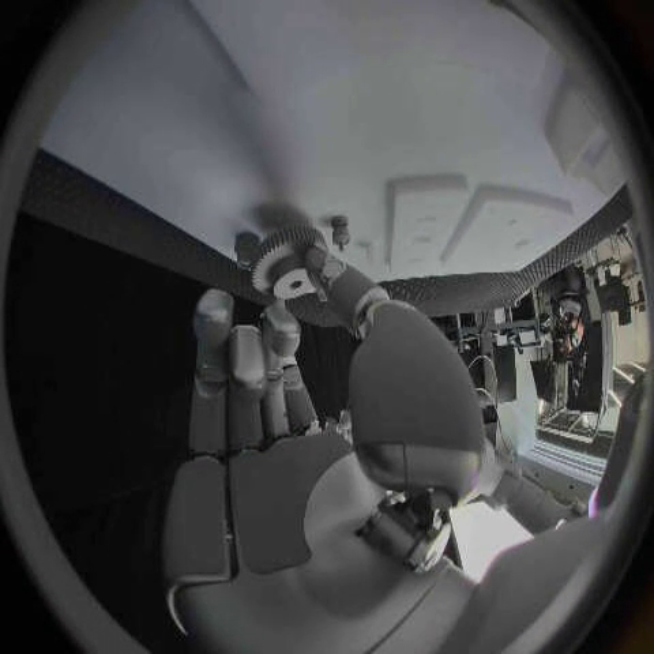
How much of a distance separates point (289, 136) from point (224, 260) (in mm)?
149

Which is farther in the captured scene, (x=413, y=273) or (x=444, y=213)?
(x=413, y=273)

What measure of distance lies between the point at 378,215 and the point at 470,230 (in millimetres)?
91

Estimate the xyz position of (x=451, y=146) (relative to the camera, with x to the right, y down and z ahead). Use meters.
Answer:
(0.065, -0.072, 0.061)

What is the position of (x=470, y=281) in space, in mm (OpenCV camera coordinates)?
(255, -61, 250)

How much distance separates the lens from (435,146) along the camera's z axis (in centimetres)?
6.5

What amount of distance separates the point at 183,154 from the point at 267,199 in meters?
0.058

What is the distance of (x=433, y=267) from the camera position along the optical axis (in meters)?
0.203

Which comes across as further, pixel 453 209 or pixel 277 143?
pixel 453 209

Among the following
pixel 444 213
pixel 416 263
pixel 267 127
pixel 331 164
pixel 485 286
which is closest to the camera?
pixel 267 127

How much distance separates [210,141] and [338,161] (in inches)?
2.64

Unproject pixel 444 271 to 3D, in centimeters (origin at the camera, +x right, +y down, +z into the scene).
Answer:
(16.9, -5.9, 21.5)

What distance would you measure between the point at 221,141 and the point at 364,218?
4.13 inches

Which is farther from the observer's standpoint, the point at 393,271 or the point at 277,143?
the point at 393,271

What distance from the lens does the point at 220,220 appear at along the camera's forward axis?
120 millimetres

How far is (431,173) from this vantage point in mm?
82

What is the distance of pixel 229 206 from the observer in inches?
4.28

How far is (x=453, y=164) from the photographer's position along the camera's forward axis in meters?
0.071

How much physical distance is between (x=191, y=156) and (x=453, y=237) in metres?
0.203

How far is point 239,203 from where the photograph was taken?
0.108m

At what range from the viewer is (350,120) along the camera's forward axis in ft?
0.200

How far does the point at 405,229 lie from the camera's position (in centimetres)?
13.4

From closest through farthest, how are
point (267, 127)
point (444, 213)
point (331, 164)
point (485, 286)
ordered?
1. point (267, 127)
2. point (331, 164)
3. point (444, 213)
4. point (485, 286)
